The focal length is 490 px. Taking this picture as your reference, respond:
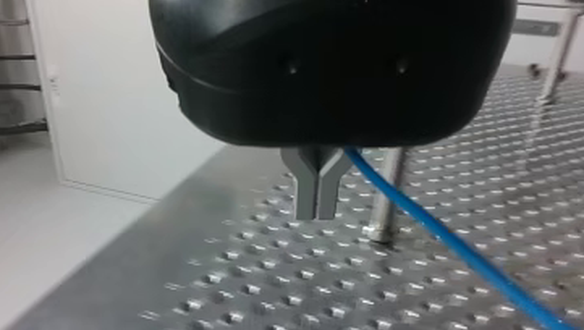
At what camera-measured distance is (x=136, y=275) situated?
0.229m

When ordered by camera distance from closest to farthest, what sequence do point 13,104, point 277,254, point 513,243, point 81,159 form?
point 277,254, point 513,243, point 81,159, point 13,104

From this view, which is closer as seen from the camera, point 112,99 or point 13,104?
point 112,99

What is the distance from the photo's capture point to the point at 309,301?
0.220 meters

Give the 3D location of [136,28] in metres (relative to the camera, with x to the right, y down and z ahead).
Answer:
(-0.421, -0.370, 1.340)

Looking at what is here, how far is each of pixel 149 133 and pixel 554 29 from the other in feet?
3.515

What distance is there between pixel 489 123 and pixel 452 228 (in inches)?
7.89

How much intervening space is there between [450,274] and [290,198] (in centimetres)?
10.5

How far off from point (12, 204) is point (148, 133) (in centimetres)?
50.8

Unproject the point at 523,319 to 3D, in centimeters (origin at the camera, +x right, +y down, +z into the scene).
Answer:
(10.3, 6.9, 22.0)

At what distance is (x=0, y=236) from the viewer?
1381mm

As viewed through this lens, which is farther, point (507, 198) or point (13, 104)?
point (13, 104)

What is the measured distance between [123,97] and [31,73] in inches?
21.32

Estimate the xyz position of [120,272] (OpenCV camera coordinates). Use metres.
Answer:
(-0.082, 0.051, 0.230)

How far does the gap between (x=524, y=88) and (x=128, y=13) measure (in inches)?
42.75

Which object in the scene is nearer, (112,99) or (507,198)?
(507,198)

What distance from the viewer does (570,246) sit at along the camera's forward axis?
0.276 m

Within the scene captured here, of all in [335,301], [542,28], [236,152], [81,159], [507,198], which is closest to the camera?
[335,301]

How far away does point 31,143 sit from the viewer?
75.55 inches

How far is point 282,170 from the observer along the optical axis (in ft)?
1.114

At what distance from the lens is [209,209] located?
28.8 centimetres

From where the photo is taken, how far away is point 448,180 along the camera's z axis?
13.41 inches

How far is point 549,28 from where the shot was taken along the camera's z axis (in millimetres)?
1023
